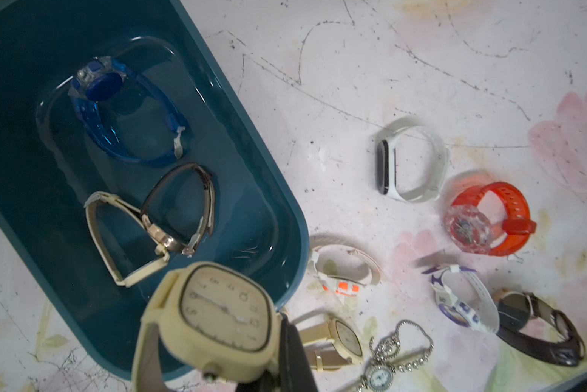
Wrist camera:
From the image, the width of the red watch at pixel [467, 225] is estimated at 76 millimeters.
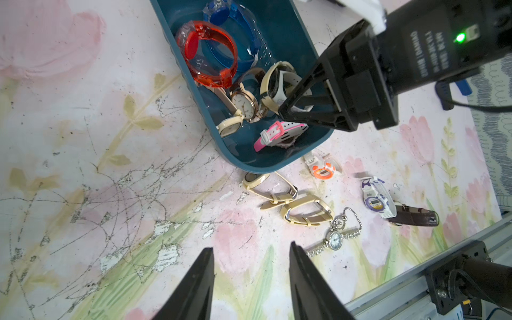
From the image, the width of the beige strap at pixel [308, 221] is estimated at 38 millimeters.
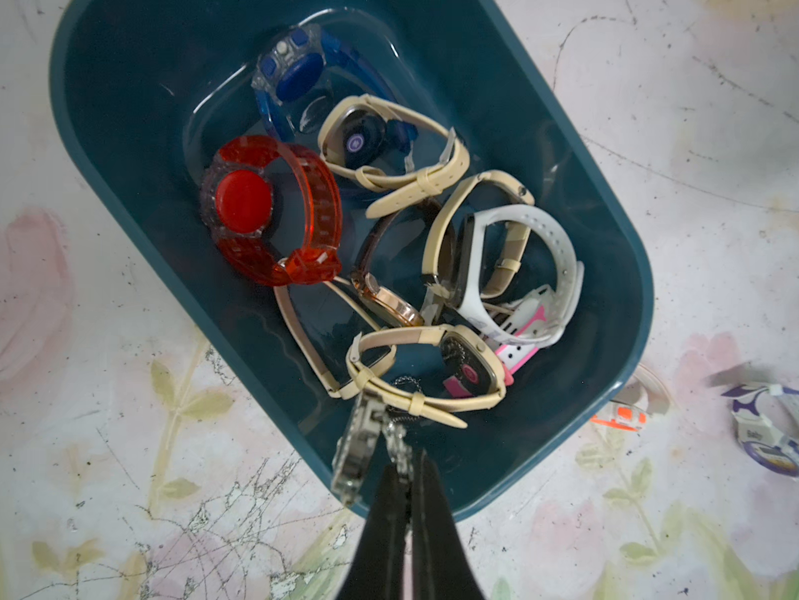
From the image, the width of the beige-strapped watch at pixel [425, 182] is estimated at 47 millimeters.
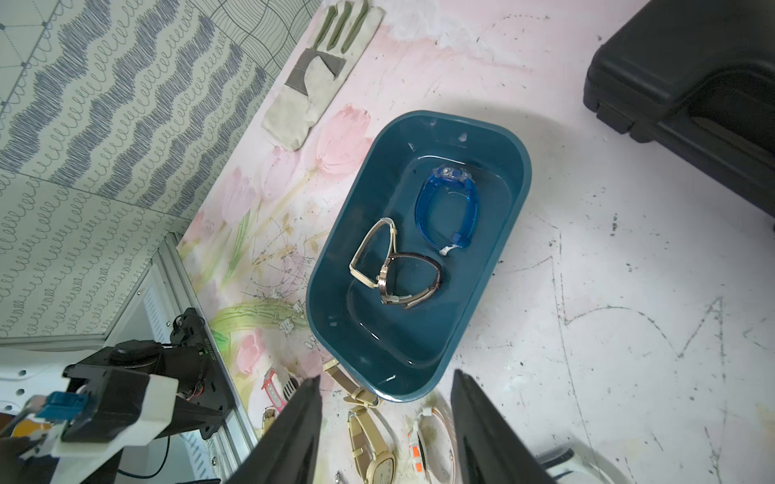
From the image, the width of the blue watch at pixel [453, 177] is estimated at 68 millimeters.
